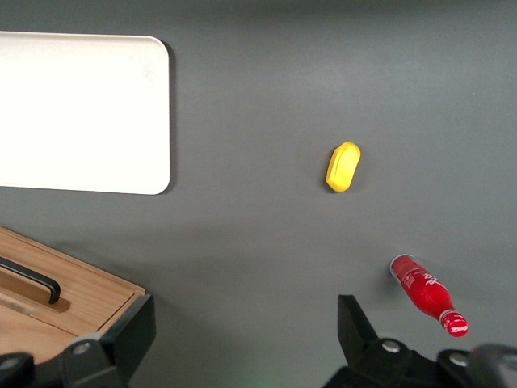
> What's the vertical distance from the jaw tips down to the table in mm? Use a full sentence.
To bring its tips level with the table, the hand must descend 405mm.
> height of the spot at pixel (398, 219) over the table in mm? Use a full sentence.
The spot at pixel (398, 219) is 0mm above the table.
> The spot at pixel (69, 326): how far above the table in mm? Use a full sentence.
The spot at pixel (69, 326) is 154mm above the table.
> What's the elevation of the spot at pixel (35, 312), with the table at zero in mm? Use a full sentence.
Relative to the table, the height of the spot at pixel (35, 312) is 154mm.
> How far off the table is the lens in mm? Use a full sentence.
The camera is 547mm above the table.
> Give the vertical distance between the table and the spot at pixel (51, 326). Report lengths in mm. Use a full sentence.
Relative to the table, the height of the spot at pixel (51, 326) is 165mm.
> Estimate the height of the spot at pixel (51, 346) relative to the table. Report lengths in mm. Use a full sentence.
The spot at pixel (51, 346) is 191mm above the table.
